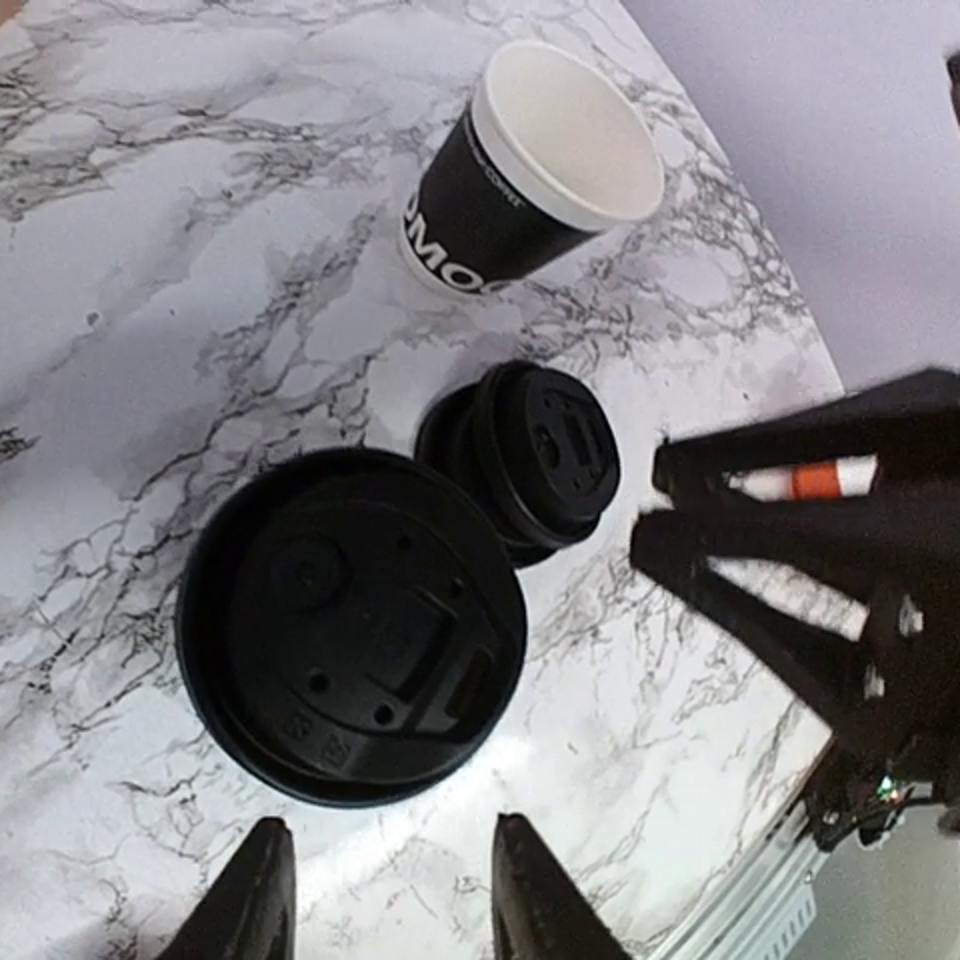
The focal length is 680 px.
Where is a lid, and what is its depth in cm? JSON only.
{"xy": [355, 609], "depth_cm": 14.8}
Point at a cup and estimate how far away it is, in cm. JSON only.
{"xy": [549, 161], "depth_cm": 21.8}
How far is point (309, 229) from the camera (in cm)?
29.9
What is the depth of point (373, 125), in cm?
32.7
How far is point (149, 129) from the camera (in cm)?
27.6
